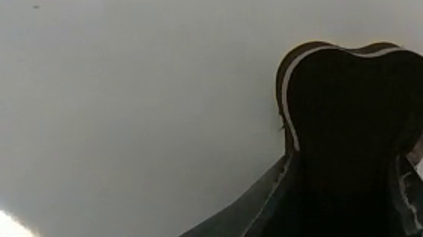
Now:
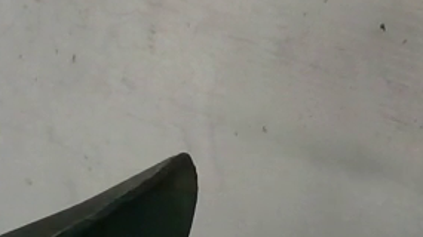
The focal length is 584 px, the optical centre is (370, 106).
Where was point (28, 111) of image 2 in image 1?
hidden
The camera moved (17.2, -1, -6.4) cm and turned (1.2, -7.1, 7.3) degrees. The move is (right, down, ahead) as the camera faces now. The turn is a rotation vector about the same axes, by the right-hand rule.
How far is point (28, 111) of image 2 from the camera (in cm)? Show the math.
Match in image 1: hidden, so can't triangulate
Depth ≈ 26.8 cm
